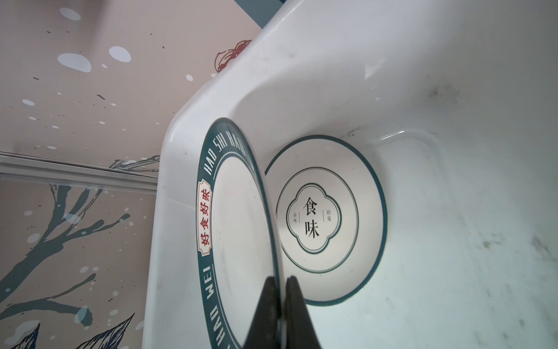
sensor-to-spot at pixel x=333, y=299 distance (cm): 20.6
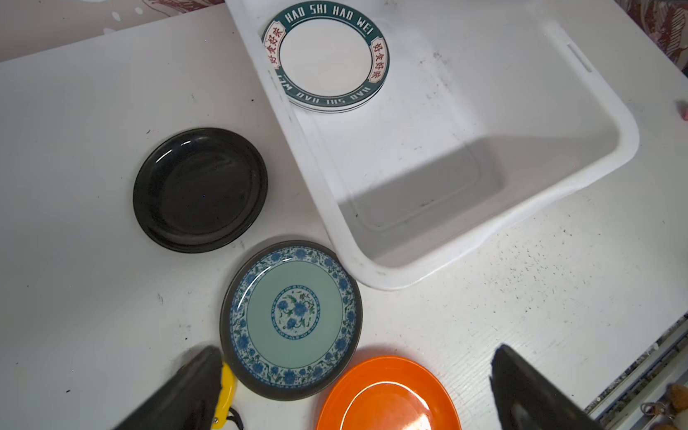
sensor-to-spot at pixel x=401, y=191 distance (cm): 37.3
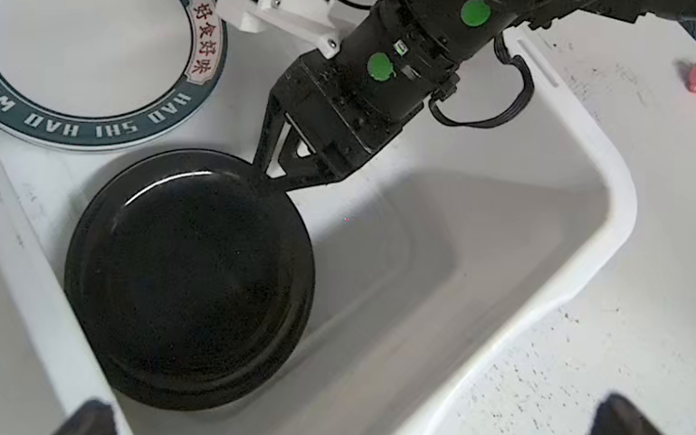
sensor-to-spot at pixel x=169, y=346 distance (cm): 38.2
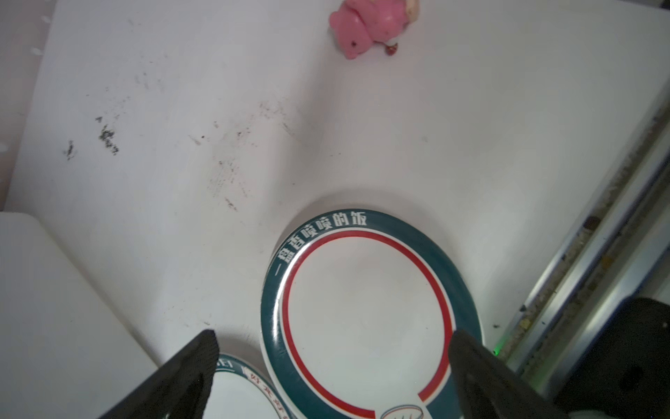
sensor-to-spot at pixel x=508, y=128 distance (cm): 16.4
